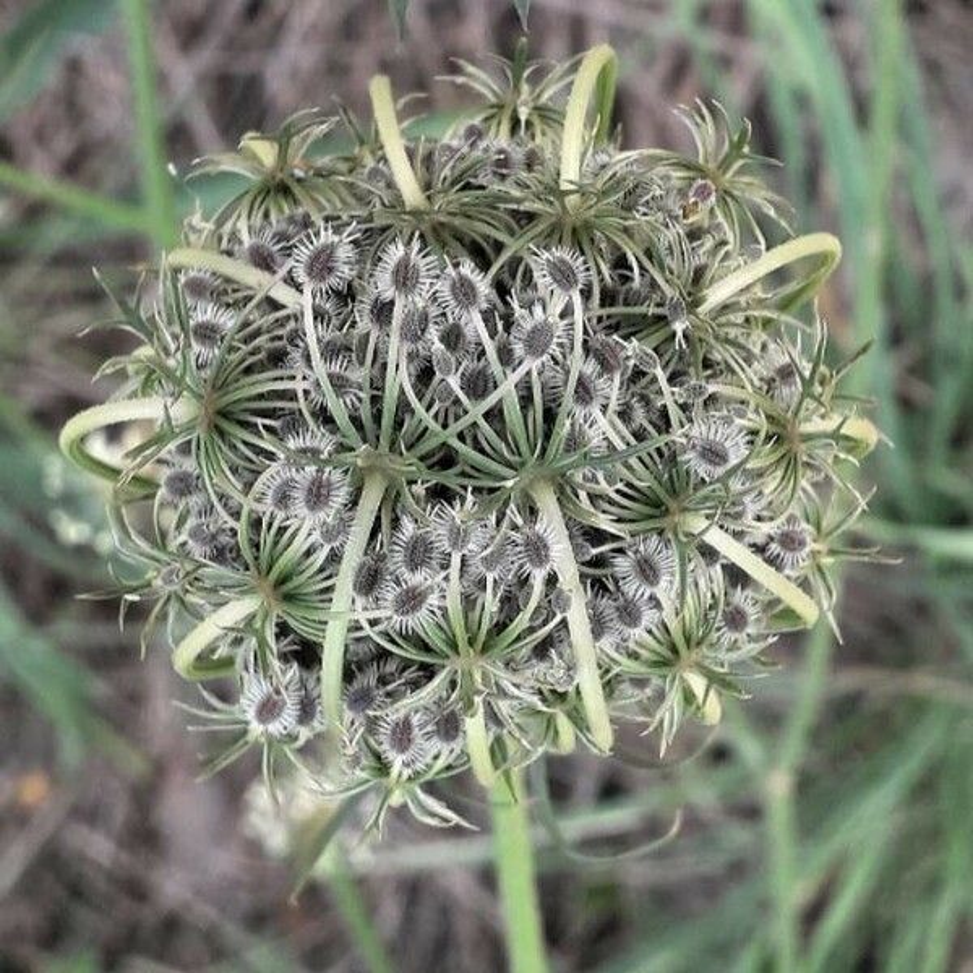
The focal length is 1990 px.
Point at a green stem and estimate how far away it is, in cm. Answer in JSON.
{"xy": [578, 620], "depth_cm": 12.0}
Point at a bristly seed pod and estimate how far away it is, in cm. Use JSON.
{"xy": [479, 438], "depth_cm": 12.1}
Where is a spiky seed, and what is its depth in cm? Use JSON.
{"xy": [714, 446], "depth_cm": 12.2}
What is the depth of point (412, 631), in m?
0.123
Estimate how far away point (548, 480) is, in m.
0.120
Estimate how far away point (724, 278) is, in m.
0.128
